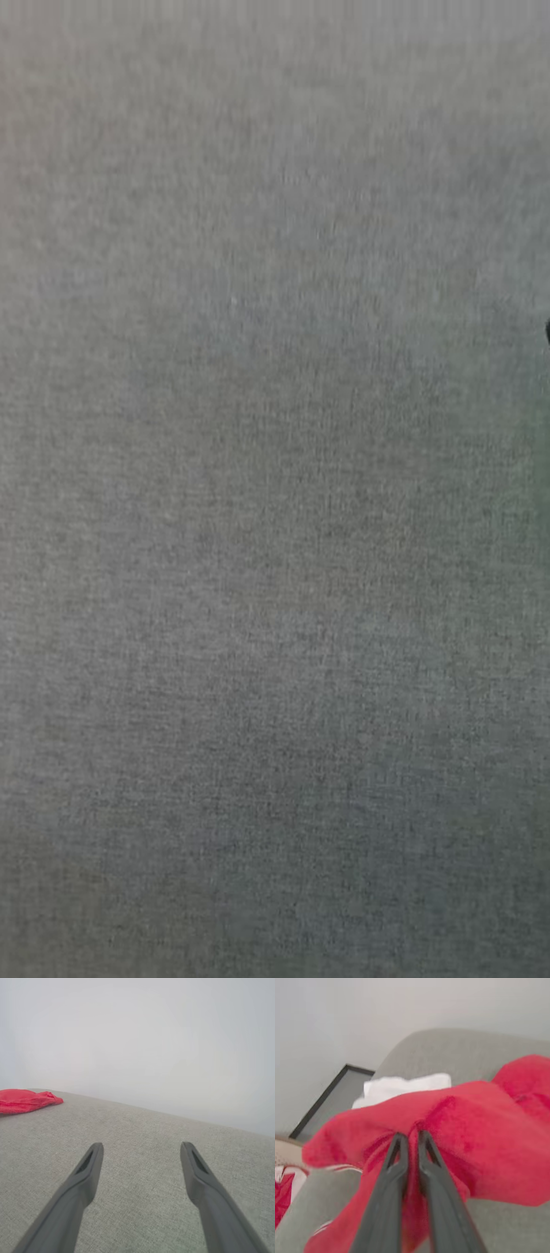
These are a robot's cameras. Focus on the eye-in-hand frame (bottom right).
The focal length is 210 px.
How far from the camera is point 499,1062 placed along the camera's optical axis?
29.1 centimetres

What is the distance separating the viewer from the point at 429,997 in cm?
47.3

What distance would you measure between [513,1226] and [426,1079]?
0.191 m

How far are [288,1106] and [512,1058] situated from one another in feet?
1.981

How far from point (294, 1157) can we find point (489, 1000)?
596 mm

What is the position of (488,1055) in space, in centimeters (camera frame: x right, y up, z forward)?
(11.2, 8.9, 30.4)

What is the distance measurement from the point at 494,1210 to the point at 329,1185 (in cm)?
16.5

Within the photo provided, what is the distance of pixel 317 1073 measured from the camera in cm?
68.6

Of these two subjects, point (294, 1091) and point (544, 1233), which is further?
point (294, 1091)

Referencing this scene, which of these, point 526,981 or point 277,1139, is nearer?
point 526,981

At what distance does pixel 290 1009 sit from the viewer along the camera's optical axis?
0.526m

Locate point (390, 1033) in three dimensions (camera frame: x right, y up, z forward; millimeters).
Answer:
(-62, 238, 603)

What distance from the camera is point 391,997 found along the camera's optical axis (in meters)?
0.512

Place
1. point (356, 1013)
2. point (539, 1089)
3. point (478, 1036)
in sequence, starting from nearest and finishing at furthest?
1. point (539, 1089)
2. point (478, 1036)
3. point (356, 1013)

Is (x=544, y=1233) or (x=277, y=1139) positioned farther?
(x=277, y=1139)

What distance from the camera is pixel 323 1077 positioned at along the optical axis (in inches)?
28.13

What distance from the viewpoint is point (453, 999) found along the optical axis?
453 millimetres

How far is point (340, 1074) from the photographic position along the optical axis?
79.8cm

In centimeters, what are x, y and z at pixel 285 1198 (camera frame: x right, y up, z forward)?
(-33.7, -22.1, 53.5)

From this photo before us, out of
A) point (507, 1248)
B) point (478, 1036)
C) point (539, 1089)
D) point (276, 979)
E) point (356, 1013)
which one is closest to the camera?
point (507, 1248)

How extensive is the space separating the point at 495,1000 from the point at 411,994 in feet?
0.621

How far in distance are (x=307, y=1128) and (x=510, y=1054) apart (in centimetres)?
64.6

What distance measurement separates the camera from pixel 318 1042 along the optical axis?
651mm
